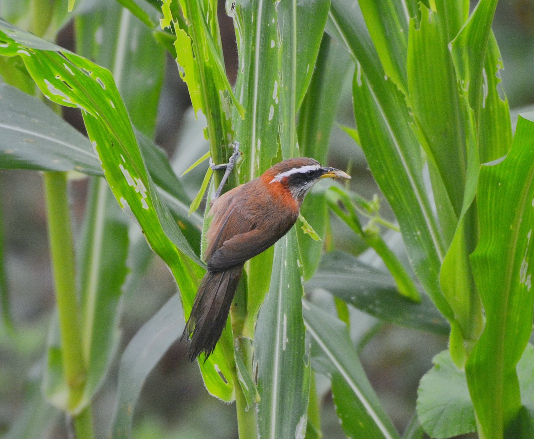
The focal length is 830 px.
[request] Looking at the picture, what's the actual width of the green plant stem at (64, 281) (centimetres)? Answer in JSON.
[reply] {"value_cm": 1.8}
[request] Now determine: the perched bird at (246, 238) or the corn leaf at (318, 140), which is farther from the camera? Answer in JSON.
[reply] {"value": "corn leaf"}
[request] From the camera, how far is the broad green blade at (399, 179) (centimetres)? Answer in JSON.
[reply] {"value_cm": 69.1}
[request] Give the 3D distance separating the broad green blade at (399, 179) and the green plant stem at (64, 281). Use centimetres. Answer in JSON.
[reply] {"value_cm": 33.0}
